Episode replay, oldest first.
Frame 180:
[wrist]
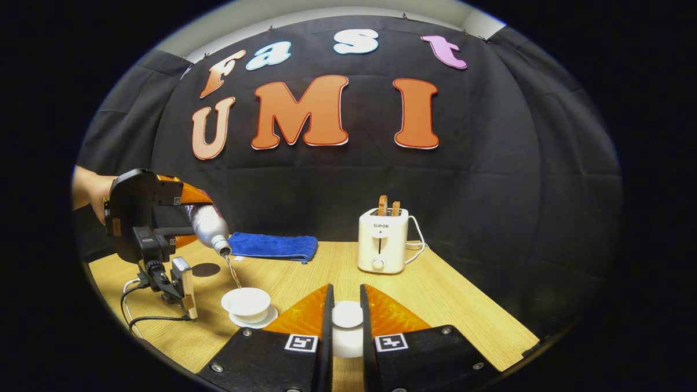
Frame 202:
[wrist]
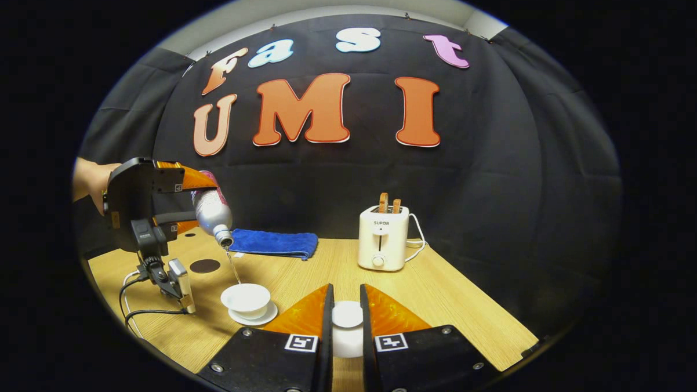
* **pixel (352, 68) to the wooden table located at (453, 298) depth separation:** 254 millimeters
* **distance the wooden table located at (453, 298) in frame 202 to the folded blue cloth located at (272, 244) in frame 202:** 566 millimeters
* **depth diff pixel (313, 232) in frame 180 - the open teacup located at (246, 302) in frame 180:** 467 millimeters
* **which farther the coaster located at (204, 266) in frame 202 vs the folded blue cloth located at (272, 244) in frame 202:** the folded blue cloth
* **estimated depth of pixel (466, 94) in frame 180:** 474 millimeters
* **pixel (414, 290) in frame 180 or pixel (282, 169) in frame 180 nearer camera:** pixel (414, 290) in frame 180
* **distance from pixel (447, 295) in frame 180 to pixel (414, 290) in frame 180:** 77 millimeters
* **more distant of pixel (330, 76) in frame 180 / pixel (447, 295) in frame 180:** pixel (330, 76) in frame 180
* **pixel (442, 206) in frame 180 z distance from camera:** 599 millimeters
